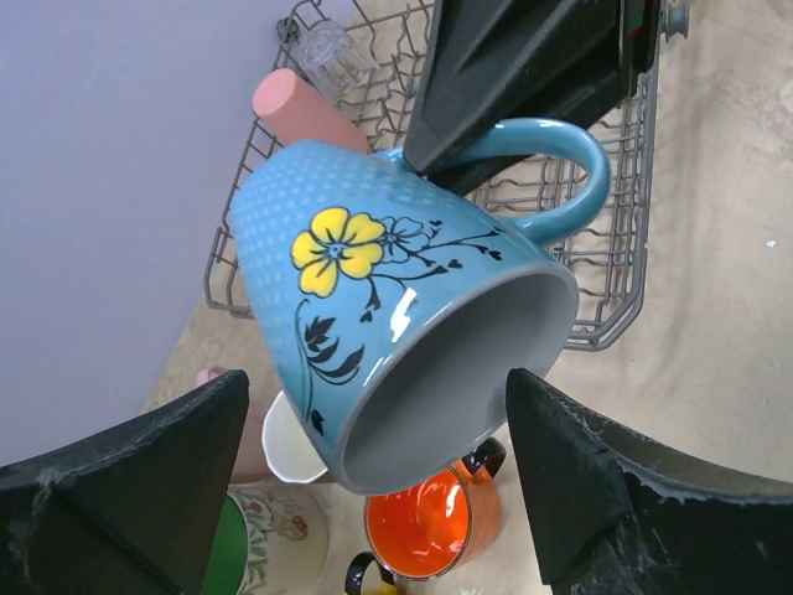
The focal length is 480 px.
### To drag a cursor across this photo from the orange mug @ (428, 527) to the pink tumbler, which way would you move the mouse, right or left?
left

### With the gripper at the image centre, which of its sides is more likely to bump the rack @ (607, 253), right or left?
right

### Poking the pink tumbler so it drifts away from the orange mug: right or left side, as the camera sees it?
right

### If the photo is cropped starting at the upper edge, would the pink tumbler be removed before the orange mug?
yes

